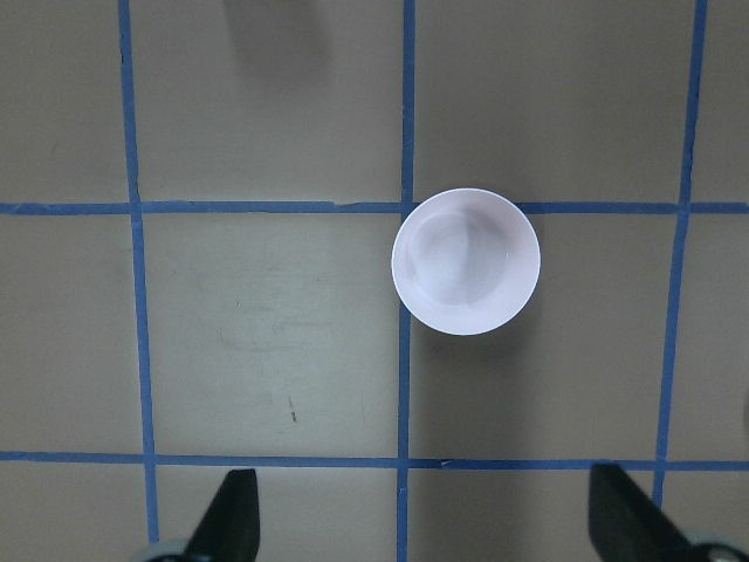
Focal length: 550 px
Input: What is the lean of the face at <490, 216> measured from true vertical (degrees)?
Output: approximately 37°
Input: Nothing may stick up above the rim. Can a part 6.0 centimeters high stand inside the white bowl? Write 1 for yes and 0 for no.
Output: 0
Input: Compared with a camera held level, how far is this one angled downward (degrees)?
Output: approximately 80°
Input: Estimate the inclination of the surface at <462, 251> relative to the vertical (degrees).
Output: approximately 88°
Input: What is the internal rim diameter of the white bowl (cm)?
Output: approximately 10.9 centimeters
